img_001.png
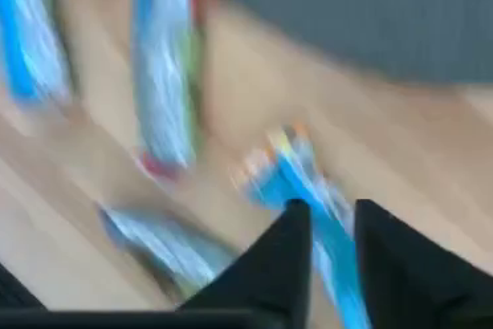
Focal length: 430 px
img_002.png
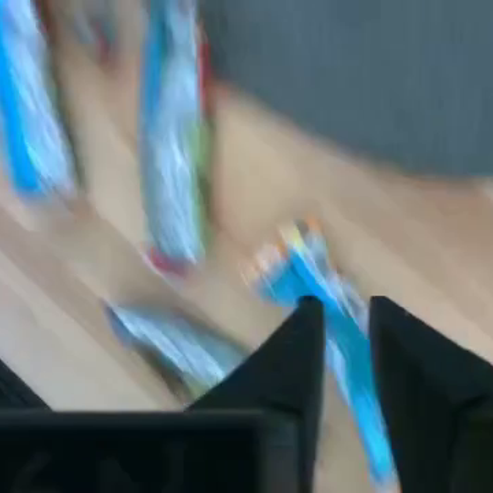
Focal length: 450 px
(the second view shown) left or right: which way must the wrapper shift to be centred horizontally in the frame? right
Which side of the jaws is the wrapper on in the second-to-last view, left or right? left
